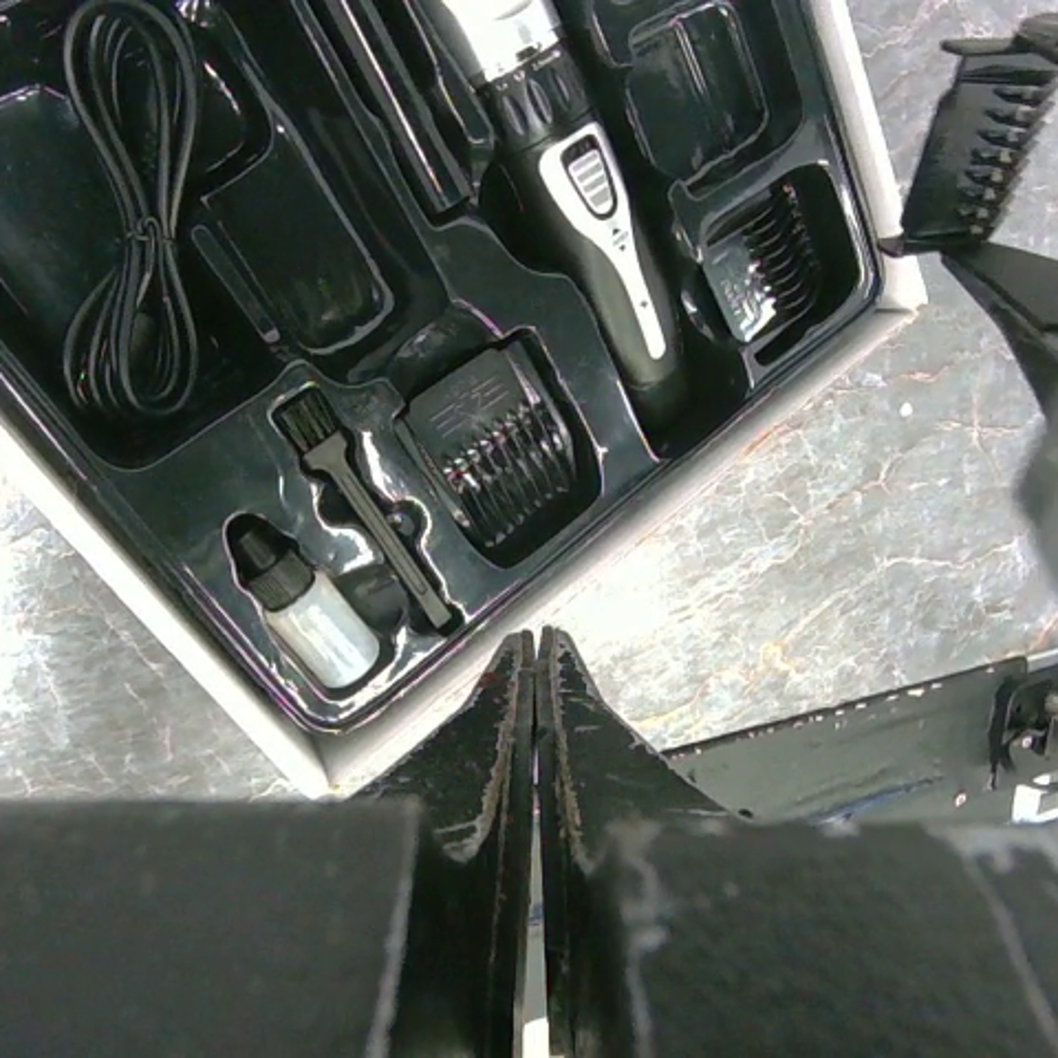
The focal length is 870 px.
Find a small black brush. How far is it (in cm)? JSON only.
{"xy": [309, 424], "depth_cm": 23.0}
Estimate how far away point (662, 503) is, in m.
0.286
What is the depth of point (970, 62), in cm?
19.3
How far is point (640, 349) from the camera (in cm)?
28.3
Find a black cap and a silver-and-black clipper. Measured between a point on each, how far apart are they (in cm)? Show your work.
Black cap: pixel (272, 567), depth ≈ 23.4 cm
Silver-and-black clipper: pixel (505, 42), depth ≈ 23.3 cm
Difference across the image ≈ 15.6 cm
Depth difference = 23.4 − 23.3 = 0.1 cm
Total distance = √(difference across the image² + depth difference²) = √(15.6² + 0.1²) = 15.6 cm
